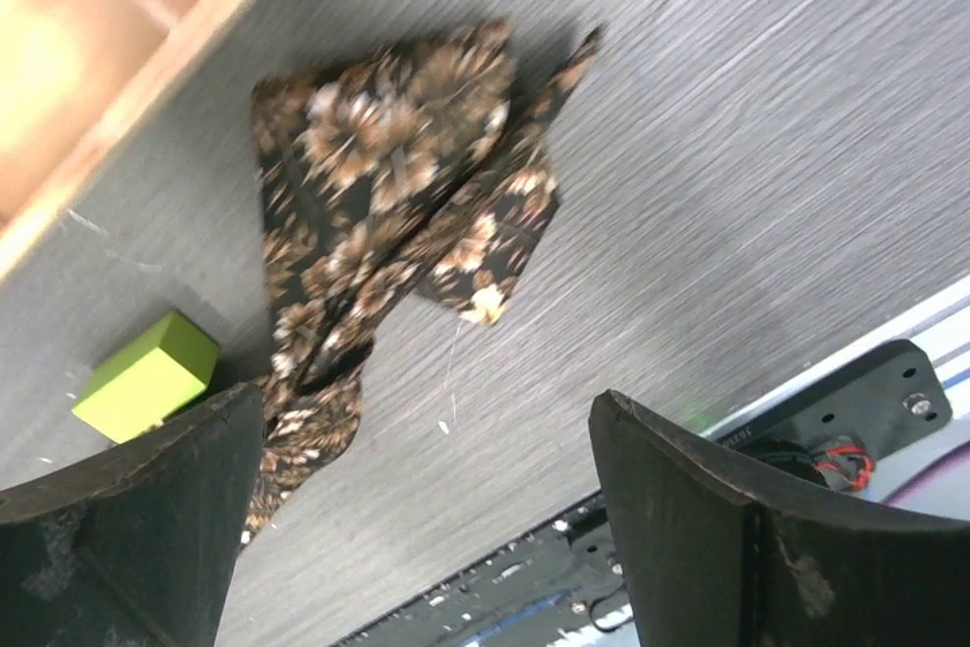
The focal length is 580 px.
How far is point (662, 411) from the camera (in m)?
0.287
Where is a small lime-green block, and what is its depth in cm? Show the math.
Pixel: (152, 376)
Edge pixels: (89, 424), (207, 337)
Apparent size = √((207 − 89)² + (424 − 337)²) = 147 px
Physical size ≈ 5.6 cm
Depth = focal length × physical size ÷ apparent size = 580 × 5.6 ÷ 147 = 22.1 cm
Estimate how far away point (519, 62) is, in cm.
19.0
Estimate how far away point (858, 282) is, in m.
0.254
